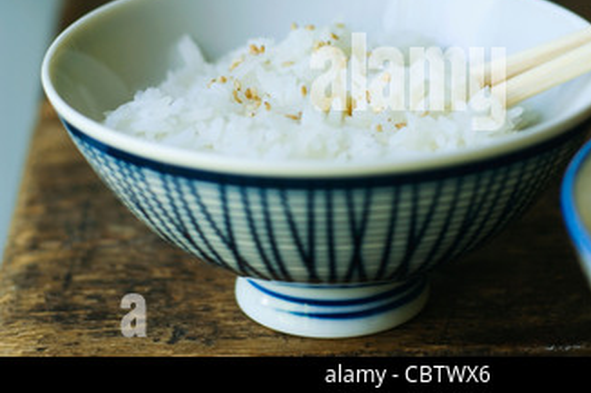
The estimated depth of the blue striped ceramic bowl at (314, 205) from the camera is 30.3 centimeters.
